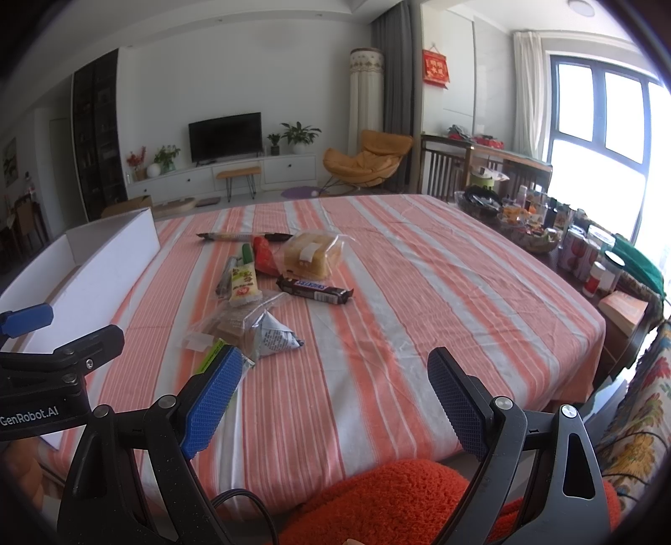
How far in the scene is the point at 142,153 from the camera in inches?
86.97

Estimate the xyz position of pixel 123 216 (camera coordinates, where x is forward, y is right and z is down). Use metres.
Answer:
(0.415, -0.450, -0.132)

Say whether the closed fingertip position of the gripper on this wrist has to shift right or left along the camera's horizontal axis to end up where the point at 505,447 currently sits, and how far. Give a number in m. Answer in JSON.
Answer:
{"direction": "right", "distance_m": 0.045}

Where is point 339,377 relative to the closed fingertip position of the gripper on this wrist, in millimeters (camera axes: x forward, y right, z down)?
(115, 7, 63)

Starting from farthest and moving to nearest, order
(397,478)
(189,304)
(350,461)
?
(189,304) > (350,461) > (397,478)

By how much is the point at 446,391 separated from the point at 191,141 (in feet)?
10.533

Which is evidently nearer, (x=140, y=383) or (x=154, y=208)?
(x=140, y=383)

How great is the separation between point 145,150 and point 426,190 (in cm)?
324.0

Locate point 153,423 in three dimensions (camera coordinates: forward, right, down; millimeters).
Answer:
(54, -53, 43)

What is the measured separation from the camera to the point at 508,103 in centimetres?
211.2

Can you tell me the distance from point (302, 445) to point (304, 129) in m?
3.066

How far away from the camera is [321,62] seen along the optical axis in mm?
2234

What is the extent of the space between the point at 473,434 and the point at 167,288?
44.2 cm

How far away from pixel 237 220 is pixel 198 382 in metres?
0.602

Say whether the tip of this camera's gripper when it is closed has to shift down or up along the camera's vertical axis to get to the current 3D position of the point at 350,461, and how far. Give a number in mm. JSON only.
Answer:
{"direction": "down", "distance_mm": 112}

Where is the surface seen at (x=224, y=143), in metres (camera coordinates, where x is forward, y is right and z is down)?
(2.467, -1.218, -1.512)

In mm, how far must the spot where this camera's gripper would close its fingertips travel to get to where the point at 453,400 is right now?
66

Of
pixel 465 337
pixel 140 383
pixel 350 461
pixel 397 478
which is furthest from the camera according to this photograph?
pixel 465 337

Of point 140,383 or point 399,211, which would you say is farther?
point 399,211

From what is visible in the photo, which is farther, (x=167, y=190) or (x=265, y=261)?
(x=167, y=190)

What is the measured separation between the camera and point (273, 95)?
2.344 m

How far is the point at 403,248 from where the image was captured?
47.8 centimetres

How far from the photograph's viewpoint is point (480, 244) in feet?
1.674

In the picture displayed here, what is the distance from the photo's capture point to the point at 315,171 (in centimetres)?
280.0

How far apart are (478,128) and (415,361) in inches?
123.58

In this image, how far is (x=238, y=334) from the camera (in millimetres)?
268

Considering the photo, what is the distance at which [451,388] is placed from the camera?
8.3 cm
